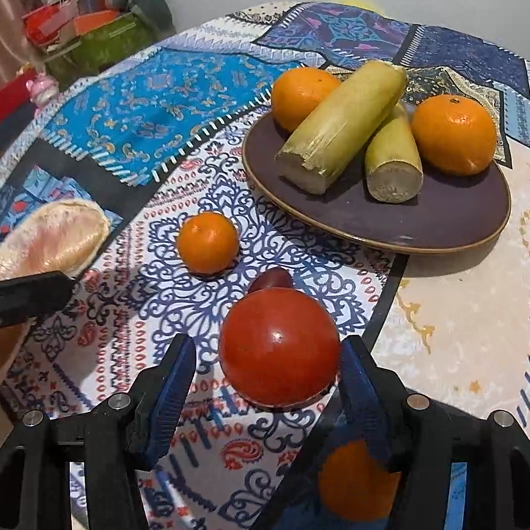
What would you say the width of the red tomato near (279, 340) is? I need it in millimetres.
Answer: 46 millimetres
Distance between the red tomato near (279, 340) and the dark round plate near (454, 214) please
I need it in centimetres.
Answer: 13.9 centimetres
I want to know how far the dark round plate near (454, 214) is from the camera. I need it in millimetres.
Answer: 163 millimetres
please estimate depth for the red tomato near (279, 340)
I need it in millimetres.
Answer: 103 millimetres
